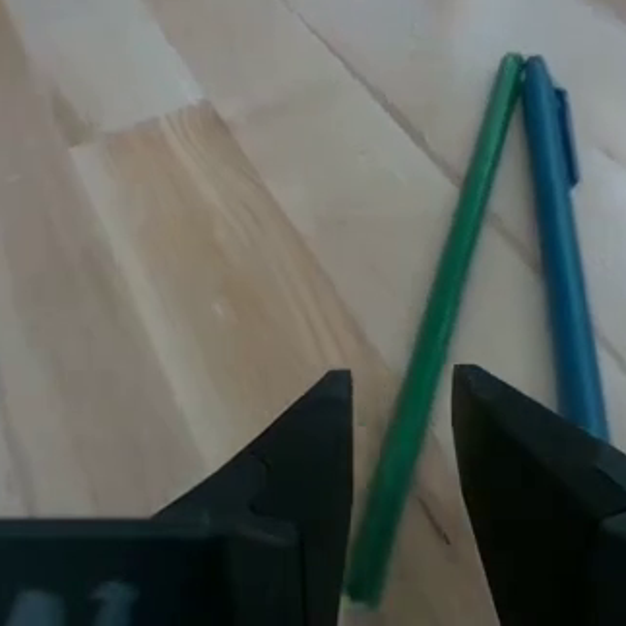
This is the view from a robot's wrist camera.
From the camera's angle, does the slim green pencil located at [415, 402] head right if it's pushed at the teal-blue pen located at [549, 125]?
yes
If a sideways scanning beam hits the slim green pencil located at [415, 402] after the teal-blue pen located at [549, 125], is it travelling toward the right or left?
left
